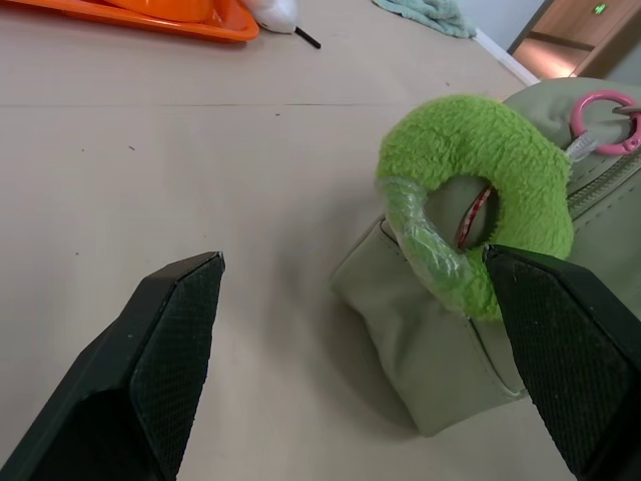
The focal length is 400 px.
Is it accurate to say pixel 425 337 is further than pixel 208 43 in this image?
No

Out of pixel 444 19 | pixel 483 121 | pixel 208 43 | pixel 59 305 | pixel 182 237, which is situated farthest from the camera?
pixel 444 19

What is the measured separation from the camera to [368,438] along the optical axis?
0.588 ft

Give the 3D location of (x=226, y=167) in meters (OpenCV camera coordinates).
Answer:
(-0.062, -0.047, 0.255)

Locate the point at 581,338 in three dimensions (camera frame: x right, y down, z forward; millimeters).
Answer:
(44, 17, 66)

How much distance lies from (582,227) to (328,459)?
0.439 ft

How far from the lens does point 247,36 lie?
349 mm

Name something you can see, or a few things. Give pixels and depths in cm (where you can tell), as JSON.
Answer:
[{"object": "keychain", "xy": [471, 191], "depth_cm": 13.3}, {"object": "pink ring", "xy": [606, 109]}]

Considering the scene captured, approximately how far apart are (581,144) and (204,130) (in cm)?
22.3

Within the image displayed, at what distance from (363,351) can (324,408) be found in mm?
40

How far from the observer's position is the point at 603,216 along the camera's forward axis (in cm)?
13.1

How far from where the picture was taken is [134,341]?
62 millimetres

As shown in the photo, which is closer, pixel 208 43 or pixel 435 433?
pixel 435 433

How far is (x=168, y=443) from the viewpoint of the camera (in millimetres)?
67

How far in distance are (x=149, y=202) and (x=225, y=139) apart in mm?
82

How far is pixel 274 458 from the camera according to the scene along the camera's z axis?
6.21 inches

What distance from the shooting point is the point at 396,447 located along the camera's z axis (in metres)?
0.181

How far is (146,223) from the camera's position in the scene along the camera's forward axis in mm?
204
